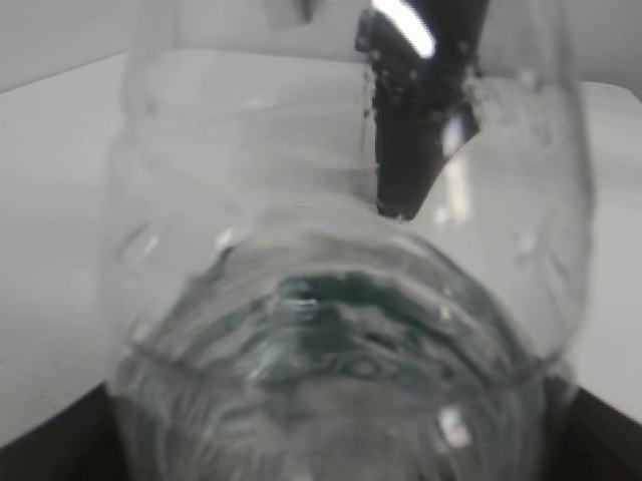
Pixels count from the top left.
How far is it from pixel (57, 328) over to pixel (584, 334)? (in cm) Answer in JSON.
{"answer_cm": 22.8}

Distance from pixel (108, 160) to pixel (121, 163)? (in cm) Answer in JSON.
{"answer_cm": 1.1}

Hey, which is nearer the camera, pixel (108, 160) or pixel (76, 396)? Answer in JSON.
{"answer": "pixel (76, 396)"}

